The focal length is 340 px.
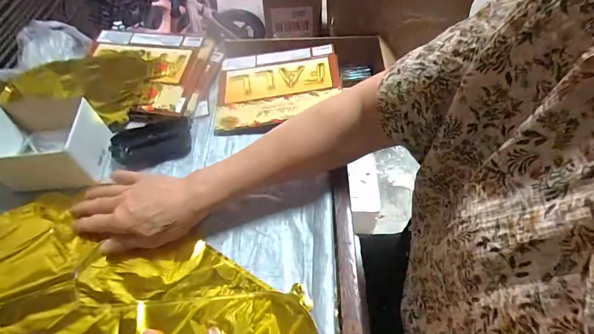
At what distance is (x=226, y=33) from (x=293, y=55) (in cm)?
117.5

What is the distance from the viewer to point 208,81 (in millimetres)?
552

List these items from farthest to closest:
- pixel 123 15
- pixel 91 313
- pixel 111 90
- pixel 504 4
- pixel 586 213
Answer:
pixel 123 15 → pixel 111 90 → pixel 91 313 → pixel 504 4 → pixel 586 213

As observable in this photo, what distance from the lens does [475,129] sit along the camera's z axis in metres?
0.28

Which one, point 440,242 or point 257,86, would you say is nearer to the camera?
point 440,242

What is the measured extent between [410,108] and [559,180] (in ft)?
0.46

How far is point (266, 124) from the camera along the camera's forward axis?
1.613 feet

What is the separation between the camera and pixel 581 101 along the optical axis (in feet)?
0.64

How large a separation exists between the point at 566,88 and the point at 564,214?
7.4cm

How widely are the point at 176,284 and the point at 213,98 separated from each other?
28.8 cm

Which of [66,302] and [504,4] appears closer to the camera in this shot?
[504,4]

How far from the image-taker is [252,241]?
40.1 cm

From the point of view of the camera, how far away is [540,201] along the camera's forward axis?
0.21m

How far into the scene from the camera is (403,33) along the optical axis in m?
1.39

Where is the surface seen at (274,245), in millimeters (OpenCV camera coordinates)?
(-26, 93, 398)

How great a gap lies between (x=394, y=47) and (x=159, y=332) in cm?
141.2

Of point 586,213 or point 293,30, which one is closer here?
point 586,213

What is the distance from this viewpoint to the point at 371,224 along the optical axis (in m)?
1.09

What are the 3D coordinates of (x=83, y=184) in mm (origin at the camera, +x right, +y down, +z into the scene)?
(-287, 23, 451)

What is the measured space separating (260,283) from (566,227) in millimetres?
281

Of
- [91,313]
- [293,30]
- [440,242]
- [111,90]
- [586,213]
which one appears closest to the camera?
[586,213]

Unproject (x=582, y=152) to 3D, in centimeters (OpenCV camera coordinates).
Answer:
(16.7, -0.8, 19.7)

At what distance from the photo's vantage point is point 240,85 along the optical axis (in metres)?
0.54
